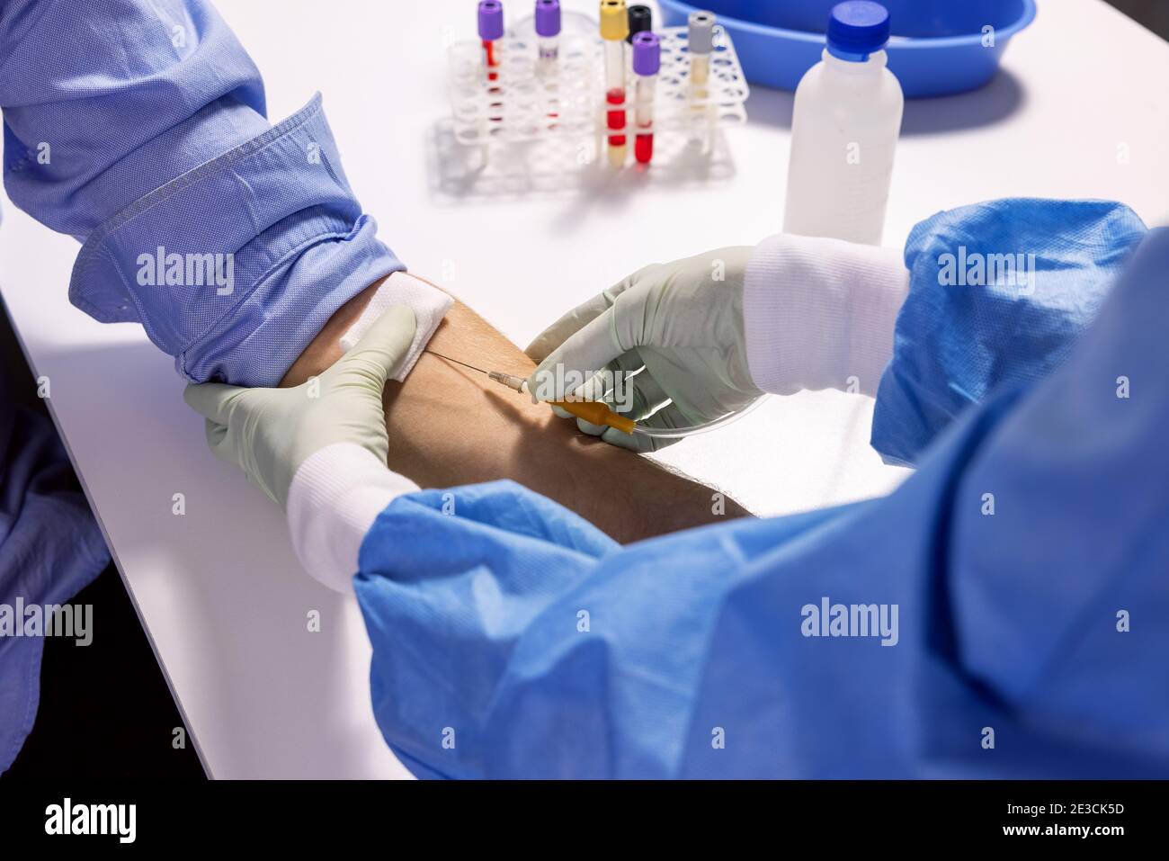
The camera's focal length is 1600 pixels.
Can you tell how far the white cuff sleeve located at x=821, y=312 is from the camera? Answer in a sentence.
The range from the camera to the white cuff sleeve located at x=821, y=312 is 804mm.
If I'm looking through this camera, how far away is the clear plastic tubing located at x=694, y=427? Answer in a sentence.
The z-distance from the camera to the clear plastic tubing located at x=694, y=427 is 865mm.
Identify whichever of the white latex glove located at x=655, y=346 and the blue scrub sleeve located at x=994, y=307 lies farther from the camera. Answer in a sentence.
Out of the white latex glove located at x=655, y=346 and the blue scrub sleeve located at x=994, y=307, the one further from the camera is the white latex glove.
